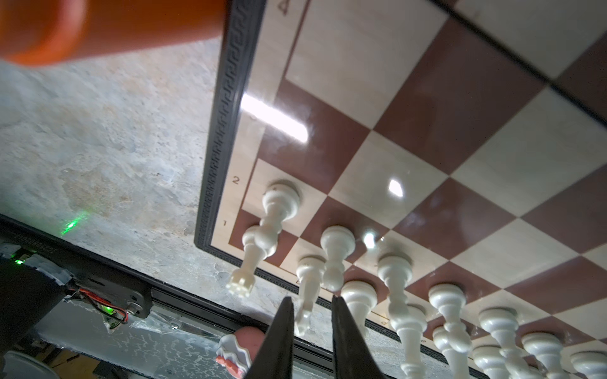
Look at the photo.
### Which one is deeper in the image, the point at (291, 192) or the point at (100, 123)?
The point at (100, 123), I'd say.

### Which one is deeper in the image, the point at (266, 202) or the point at (135, 310)?
The point at (135, 310), I'd say.

### Which one is deeper in the image, the point at (132, 171) or the point at (230, 62)?
The point at (132, 171), I'd say.

### how far is it the point at (132, 171) to the point at (291, 192)
(in cm) No need to be exact.
It's about 10 cm.

### Check whether the distance from the camera to the point at (438, 136) exceeds 5 cm.
Yes

### How far apart are the point at (230, 62) and the point at (438, 136) in real space, point to point in cm? No need to be exact.
7 cm or so.

